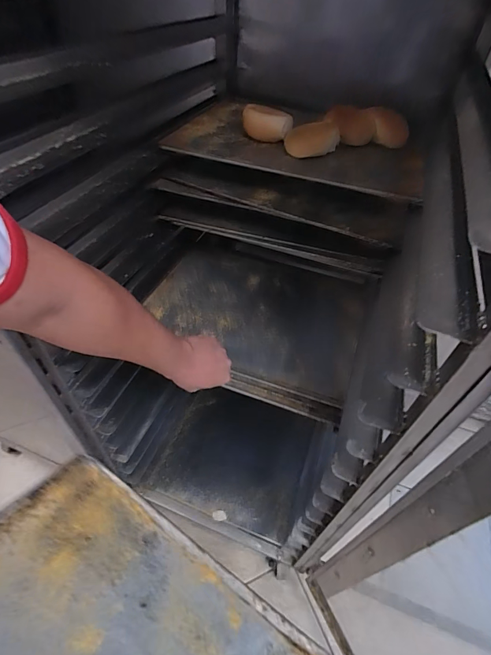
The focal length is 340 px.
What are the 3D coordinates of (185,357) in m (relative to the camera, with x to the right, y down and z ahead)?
(-0.086, 0.043, 0.494)

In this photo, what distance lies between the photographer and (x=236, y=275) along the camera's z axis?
0.80 meters

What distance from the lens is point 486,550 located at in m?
1.03

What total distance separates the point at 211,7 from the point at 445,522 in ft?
3.00

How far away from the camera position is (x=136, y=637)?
37.9 centimetres

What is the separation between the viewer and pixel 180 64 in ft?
2.10

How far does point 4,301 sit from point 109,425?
1.664 ft

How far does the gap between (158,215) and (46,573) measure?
1.883 ft

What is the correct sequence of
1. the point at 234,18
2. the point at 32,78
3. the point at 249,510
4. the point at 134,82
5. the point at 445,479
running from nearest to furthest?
the point at 445,479 → the point at 32,78 → the point at 134,82 → the point at 234,18 → the point at 249,510

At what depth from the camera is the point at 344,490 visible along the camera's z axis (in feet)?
1.63

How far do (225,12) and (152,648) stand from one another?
1.04 meters

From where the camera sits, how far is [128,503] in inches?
19.29

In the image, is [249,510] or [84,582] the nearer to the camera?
[84,582]

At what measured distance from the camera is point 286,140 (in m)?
0.61

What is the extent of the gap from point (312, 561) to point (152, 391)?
52.0 cm

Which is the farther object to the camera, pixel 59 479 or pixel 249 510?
pixel 249 510

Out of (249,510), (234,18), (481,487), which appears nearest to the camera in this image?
(481,487)

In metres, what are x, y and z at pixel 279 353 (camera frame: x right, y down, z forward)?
(0.064, 0.050, 0.650)

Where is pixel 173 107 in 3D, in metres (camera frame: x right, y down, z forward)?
(-0.123, -0.373, 0.586)

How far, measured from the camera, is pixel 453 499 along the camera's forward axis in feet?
1.09

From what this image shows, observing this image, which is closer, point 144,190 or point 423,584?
point 144,190

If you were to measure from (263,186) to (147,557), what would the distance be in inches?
24.17

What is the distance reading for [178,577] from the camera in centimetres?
43.1
